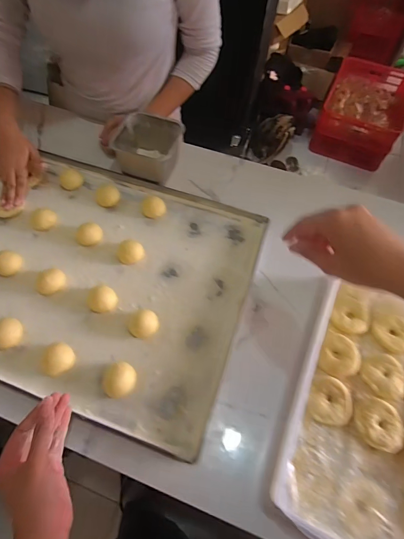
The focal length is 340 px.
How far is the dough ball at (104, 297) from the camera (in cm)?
53.4
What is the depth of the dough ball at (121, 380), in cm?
46.6
